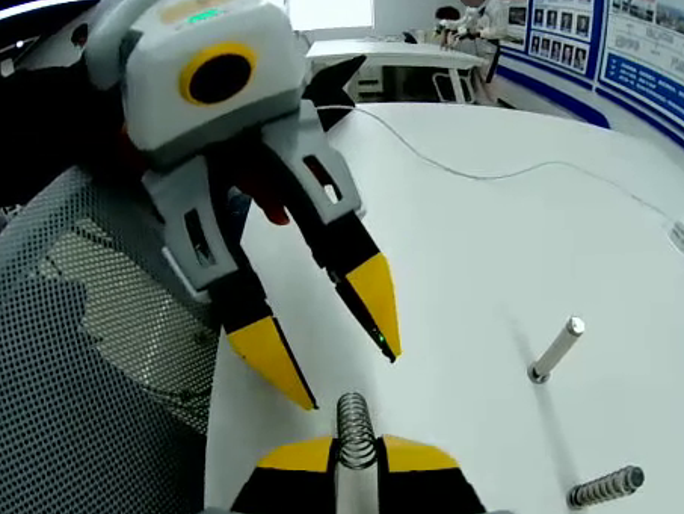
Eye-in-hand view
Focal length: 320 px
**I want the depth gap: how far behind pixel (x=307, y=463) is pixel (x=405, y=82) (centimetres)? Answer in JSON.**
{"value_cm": 228.2}

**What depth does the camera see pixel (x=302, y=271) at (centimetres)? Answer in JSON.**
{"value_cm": 26.8}

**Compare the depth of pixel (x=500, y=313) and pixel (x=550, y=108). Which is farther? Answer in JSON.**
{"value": "pixel (x=550, y=108)"}

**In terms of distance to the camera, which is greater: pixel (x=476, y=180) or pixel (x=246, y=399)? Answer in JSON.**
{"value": "pixel (x=476, y=180)"}

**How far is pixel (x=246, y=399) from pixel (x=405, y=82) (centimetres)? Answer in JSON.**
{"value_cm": 274.5}

